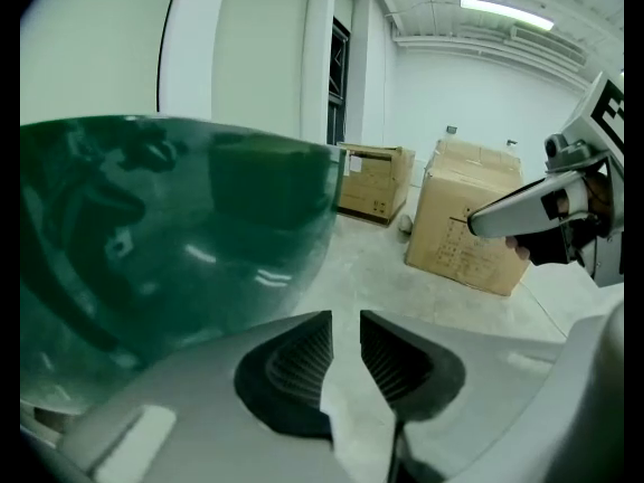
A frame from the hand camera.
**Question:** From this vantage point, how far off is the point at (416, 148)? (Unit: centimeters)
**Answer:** 235.0

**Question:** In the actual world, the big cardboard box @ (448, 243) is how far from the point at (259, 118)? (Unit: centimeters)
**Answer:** 125.3

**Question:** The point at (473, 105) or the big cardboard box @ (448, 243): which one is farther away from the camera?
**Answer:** point at (473, 105)

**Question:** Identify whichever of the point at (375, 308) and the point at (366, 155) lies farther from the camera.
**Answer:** point at (366, 155)

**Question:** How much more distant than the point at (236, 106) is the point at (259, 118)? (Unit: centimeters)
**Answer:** 14.6

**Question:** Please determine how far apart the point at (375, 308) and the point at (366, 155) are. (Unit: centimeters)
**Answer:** 86.6

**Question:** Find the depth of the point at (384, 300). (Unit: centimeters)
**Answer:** 61.1

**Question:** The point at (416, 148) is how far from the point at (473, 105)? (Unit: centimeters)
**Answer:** 124.4

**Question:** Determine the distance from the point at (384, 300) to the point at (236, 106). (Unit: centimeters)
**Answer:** 123.0

